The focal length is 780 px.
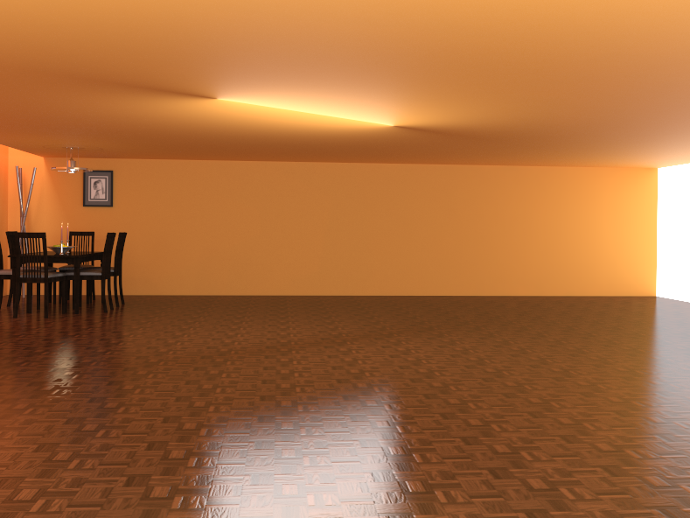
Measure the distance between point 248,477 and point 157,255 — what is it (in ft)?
24.4

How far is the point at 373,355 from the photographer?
5300 millimetres

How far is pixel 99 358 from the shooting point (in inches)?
201

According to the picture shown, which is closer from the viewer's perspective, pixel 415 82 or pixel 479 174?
pixel 415 82

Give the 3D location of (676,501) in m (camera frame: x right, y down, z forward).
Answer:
(1.06, 0.77, 2.49)

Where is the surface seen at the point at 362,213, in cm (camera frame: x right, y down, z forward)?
(23, -58, 1002)

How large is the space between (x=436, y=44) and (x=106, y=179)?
7.06m

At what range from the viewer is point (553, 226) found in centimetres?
1024

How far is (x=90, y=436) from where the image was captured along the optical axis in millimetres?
3215

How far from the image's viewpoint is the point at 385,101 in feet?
16.8

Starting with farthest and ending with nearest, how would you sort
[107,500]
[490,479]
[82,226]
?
[82,226] > [490,479] > [107,500]

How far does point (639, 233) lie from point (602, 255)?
59 cm

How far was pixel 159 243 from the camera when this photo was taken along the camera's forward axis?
9.82 m

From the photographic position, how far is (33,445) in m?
3.07

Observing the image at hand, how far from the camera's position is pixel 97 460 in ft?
9.45

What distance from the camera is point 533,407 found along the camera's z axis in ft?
12.5

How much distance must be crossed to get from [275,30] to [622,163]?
7.32 m

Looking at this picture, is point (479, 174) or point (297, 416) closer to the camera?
point (297, 416)

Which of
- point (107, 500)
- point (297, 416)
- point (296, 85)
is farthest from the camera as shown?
point (296, 85)

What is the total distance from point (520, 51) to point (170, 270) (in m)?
6.99

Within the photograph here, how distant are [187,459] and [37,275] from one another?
498cm

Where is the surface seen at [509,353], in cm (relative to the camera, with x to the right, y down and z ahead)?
(116, 66, 547)

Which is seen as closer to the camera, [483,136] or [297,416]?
[297,416]
